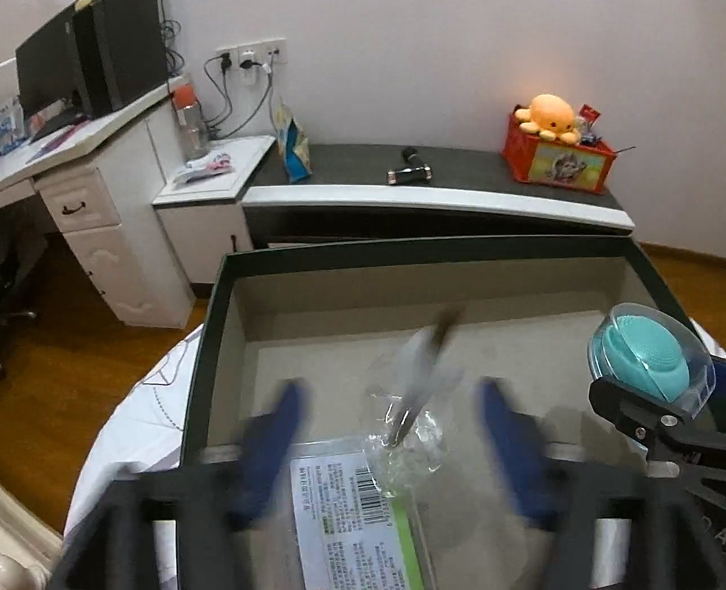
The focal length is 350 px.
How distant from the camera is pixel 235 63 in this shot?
892mm

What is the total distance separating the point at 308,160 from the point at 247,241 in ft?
0.97

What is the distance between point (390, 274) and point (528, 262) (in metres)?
0.09

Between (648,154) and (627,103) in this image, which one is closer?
(627,103)

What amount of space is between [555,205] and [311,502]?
3.247ft

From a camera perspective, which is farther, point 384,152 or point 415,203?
point 384,152

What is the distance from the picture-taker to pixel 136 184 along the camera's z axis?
795mm

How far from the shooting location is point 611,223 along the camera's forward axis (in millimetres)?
816

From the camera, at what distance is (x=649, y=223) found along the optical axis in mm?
1185

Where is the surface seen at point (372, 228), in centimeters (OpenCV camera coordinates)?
(2.4, -17.8, 92.1)

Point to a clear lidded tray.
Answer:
[363, 533]

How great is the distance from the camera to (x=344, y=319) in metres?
0.22

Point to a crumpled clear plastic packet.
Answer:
(411, 409)

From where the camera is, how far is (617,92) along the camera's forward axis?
2.691 feet

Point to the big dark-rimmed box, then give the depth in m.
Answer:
[211,330], 0.162 m

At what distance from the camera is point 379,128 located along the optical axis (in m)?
1.06

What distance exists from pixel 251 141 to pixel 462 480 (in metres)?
1.17

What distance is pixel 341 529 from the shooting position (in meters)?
0.11

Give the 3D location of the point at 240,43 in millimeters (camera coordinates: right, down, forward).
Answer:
(-407, -798, 849)

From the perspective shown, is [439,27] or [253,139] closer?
[439,27]
